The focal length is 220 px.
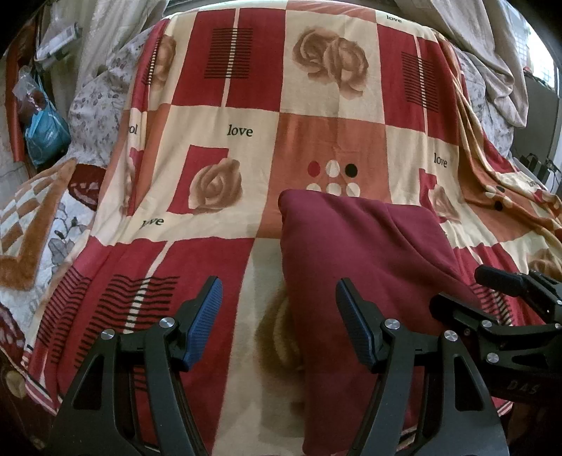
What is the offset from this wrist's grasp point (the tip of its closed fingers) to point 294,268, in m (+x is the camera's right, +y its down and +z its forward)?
(0.014, -0.001, 0.056)

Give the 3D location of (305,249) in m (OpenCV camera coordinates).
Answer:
(0.024, 0.018, 0.193)

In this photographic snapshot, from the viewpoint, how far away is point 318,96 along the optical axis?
1.320ft

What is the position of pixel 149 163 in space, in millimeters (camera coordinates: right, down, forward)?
(-273, -142, 385)

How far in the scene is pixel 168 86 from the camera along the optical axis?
0.38m

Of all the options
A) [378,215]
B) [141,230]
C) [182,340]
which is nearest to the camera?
[182,340]

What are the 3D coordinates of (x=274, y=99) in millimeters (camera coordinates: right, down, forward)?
(-10, -283, 407)

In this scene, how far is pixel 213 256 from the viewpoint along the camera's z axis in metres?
0.27

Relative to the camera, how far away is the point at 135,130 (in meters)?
0.38

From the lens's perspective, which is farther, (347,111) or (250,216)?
(347,111)

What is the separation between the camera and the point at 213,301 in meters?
0.10

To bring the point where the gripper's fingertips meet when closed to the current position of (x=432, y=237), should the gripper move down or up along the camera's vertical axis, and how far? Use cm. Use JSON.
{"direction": "up", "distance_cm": 2.6}

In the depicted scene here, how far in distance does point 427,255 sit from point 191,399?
0.833 feet

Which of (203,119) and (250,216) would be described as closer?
(250,216)

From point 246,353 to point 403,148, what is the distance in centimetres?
50.1

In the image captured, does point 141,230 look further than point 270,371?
Yes

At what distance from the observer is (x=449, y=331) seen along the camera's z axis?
2.38 inches

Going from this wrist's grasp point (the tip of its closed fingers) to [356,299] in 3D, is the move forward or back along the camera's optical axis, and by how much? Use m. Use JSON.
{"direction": "back", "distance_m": 0.039}

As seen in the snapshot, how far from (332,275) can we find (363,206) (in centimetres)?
10.8

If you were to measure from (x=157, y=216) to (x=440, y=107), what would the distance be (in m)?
0.71

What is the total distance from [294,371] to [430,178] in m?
0.51

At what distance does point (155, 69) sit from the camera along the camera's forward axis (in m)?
0.37

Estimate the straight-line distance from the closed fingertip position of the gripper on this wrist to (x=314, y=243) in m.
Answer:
0.08

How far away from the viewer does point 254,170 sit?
1.398 feet

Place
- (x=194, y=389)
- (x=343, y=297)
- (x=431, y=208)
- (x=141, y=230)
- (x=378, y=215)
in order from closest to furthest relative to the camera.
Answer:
(x=343, y=297), (x=194, y=389), (x=378, y=215), (x=141, y=230), (x=431, y=208)

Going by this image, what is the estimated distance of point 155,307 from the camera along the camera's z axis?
0.20m

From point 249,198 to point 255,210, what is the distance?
4.7 cm
